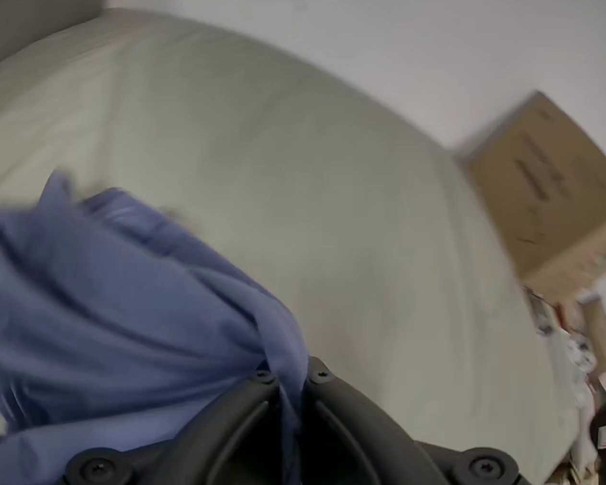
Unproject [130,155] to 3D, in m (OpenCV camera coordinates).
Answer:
(-0.196, -0.101, 0.262)

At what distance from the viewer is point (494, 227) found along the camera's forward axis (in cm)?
82.7

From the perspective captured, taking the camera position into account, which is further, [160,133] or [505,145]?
[505,145]

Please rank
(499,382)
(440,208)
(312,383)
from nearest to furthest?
(312,383), (499,382), (440,208)

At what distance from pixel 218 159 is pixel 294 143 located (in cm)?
15.4

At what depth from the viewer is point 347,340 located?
0.914 ft

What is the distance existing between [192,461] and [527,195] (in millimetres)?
1074

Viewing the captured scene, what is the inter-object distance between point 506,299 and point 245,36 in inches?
42.00

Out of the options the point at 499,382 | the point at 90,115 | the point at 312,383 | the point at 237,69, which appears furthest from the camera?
the point at 237,69

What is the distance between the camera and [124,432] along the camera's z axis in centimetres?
11.3

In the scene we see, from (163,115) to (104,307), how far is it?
290 millimetres

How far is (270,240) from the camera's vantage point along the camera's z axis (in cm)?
30.0

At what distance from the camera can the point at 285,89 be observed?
55.4cm

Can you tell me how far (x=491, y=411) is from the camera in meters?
0.337

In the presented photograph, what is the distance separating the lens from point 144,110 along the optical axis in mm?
310

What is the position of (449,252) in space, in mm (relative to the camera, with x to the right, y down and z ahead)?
(305, 20, 519)

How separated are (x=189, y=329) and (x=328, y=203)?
0.908 ft

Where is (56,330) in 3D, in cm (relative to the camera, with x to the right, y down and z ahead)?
(-16.3, 5.8, 12.5)

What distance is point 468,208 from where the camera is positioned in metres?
0.776

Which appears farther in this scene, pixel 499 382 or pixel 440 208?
pixel 440 208

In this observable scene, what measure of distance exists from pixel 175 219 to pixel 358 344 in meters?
0.233

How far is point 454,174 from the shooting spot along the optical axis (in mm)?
923
